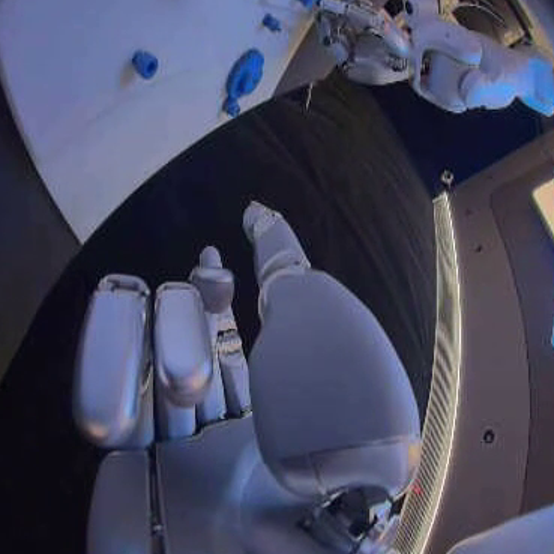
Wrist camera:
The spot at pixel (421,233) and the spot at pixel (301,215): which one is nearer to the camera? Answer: spot at pixel (301,215)
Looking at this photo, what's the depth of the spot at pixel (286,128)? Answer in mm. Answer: 940
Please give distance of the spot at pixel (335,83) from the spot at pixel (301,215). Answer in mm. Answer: 1526
